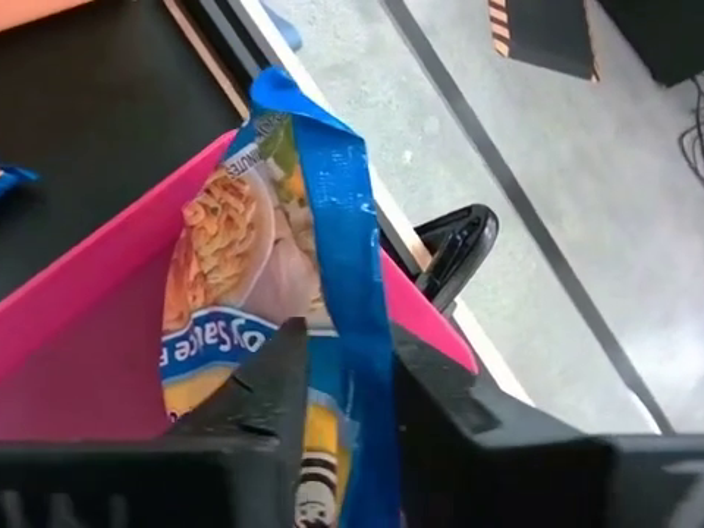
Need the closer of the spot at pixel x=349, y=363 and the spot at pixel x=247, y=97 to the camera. spot at pixel x=349, y=363
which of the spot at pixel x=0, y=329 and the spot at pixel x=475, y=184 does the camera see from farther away spot at pixel x=475, y=184
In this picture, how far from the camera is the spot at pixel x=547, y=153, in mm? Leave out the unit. 1632
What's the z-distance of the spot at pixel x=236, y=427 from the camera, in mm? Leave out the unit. 59
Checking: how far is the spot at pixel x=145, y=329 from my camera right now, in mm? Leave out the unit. 182
